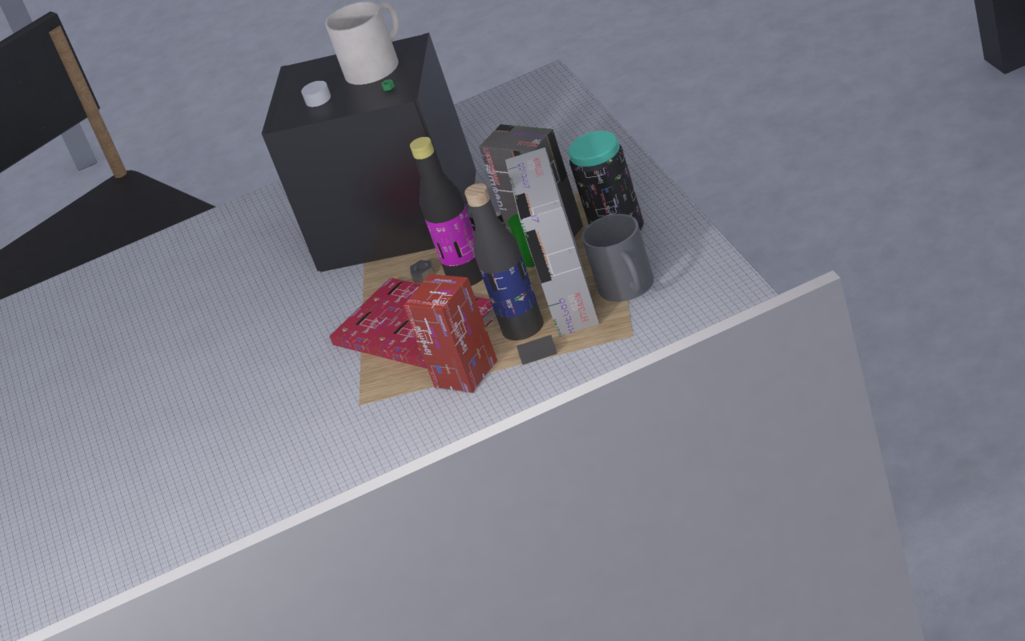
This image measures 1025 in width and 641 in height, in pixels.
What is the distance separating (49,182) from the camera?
5543mm

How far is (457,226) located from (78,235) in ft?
5.156

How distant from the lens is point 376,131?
2.985m

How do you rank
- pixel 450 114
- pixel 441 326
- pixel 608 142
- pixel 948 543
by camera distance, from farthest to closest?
pixel 948 543 > pixel 450 114 > pixel 608 142 > pixel 441 326

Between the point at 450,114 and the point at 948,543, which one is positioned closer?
the point at 450,114

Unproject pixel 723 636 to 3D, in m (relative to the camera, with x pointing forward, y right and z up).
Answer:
(2.732, 0.277, -0.415)

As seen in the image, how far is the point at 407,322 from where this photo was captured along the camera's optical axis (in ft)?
9.618

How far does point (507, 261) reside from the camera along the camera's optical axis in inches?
109.42

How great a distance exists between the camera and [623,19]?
17.633 ft

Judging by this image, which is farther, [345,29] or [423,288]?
[345,29]

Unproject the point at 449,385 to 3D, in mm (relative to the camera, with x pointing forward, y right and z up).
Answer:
(2795, -84, -87)

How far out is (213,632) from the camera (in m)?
2.456

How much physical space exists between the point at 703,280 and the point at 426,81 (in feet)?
1.707

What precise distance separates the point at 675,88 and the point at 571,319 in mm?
2291

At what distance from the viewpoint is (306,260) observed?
317.7 centimetres

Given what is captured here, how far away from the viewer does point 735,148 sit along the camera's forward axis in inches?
185.97

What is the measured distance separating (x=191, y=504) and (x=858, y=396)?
885 millimetres
